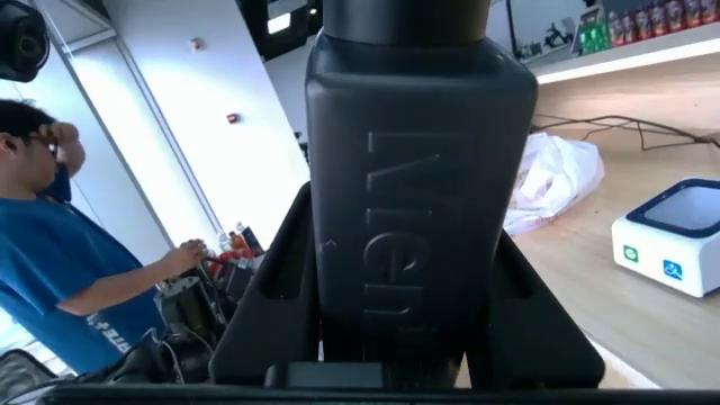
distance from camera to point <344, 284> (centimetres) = 7.5
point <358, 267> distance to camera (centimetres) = 7.3
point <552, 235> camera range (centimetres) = 54.9
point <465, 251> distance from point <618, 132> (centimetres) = 92.7
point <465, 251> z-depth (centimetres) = 7.0
